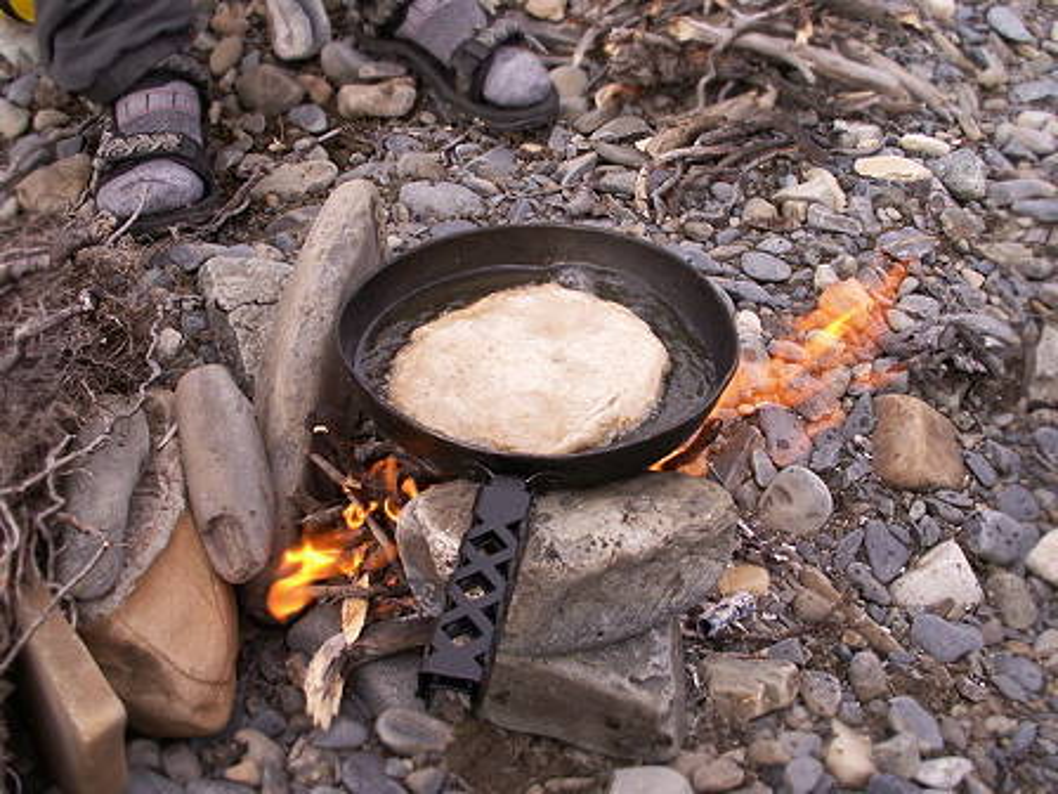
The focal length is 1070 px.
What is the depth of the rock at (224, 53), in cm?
140.7
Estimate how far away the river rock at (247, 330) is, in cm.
91.0
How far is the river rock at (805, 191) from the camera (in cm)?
118.4
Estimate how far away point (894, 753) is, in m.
0.631
